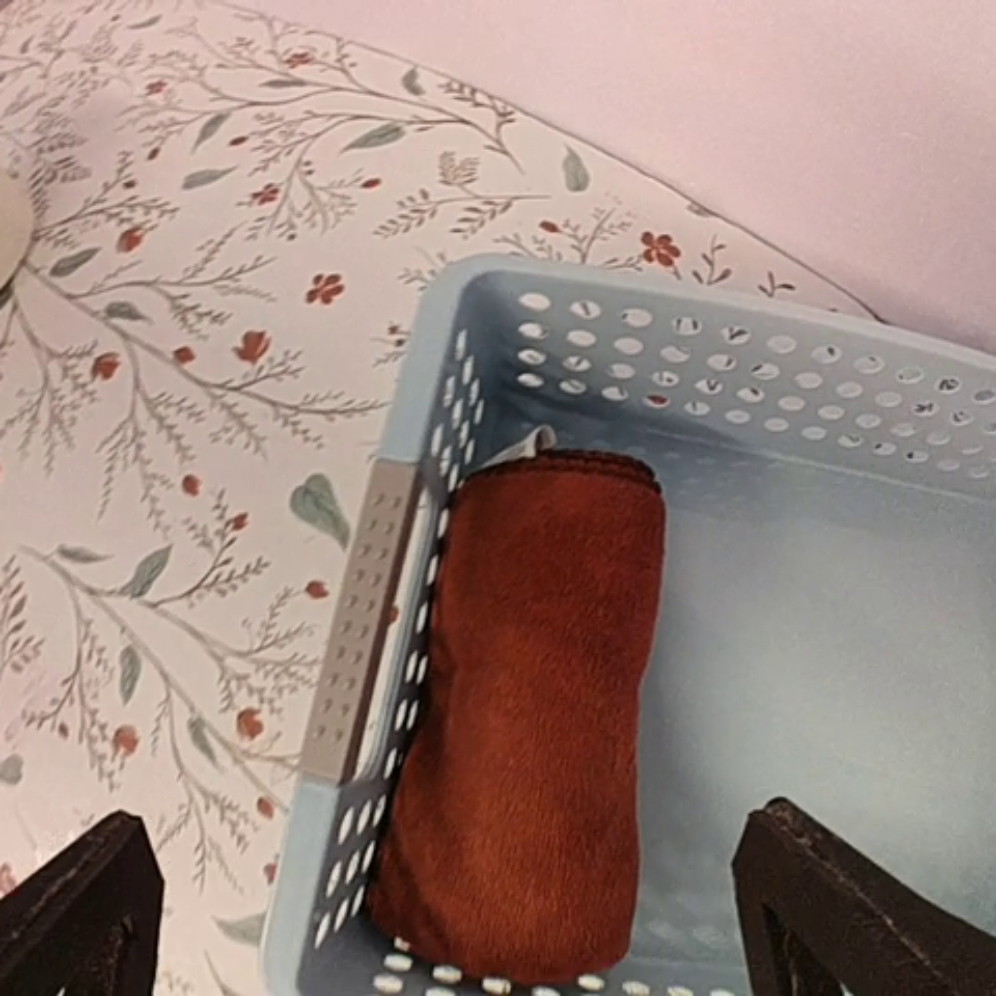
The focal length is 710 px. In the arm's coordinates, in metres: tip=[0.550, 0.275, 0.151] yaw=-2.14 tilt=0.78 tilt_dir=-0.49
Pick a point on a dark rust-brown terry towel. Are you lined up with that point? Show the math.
Dark rust-brown terry towel: at (530, 708)
Spot straight below the gripper: (475, 800)
Offset right in the picture: about 0.014 m
Offset up in the picture: about 0.024 m
Picture right, in the arm's axes = (cos(yaw), sin(yaw)) = (cos(-2.14), sin(-2.14)) = (-0.539, -0.842)
Picture up, in the arm's axes = (-sin(yaw), cos(yaw)) = (0.842, -0.539)
Move = offset right * picture right + offset up * picture up = 0.014 * (-0.539, -0.842) + 0.024 * (0.842, -0.539) = (0.013, -0.025) m
Target = tip + move = (0.550, 0.275) + (0.013, -0.025) = (0.563, 0.250) m
Distance to move = sqrt(0.013^2 + (-0.025)^2) = 0.028 m
Lined up (within 0.02 m)? 0.028 >= 0.02, so no
